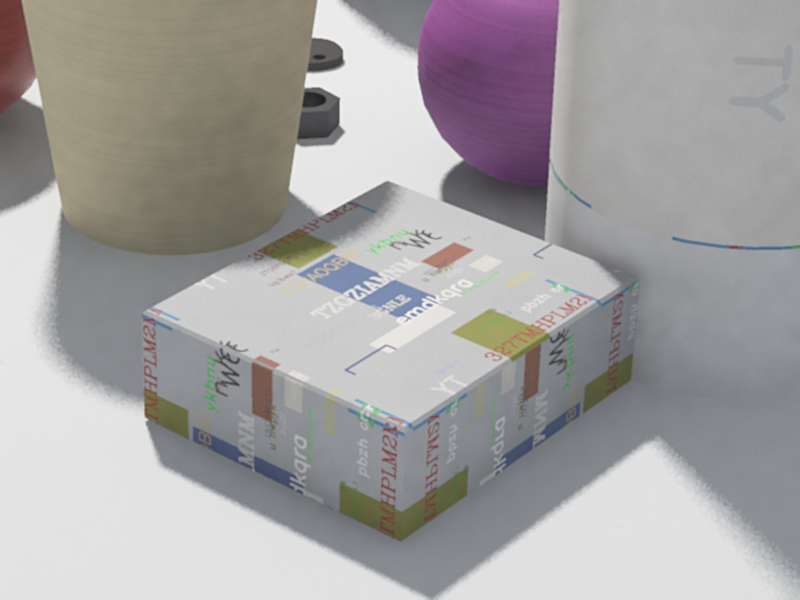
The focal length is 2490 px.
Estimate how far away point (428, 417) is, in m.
0.524
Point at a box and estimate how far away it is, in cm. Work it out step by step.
Pixel: (389, 354)
Endpoints: (196, 284), (564, 426)
Span in pixels = √((564 - 196)² + (426 - 284)²) = 394 px
Actual span ≈ 9.0 cm
Distance = focal length · actual span / span in pixels = 2490 · 9.0 / 394 = 56.9 cm
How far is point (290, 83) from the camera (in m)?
0.631
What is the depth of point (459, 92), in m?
0.648
